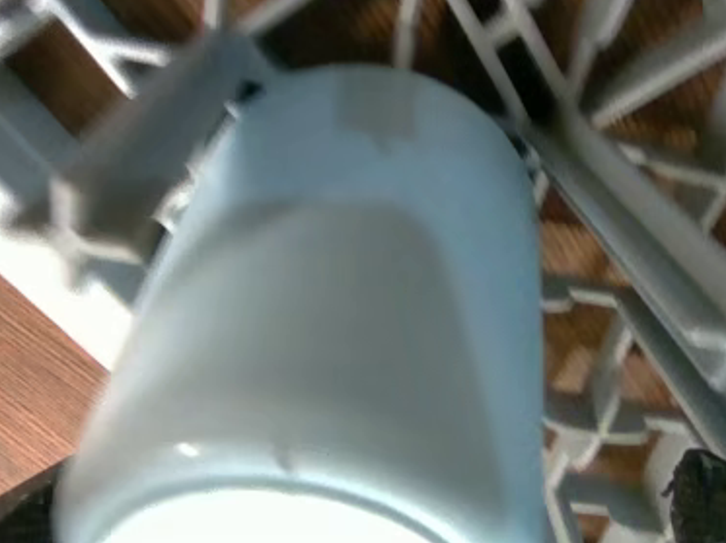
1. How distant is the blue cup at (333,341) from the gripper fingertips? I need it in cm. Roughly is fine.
3 cm
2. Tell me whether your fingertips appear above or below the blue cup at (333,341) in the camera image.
below
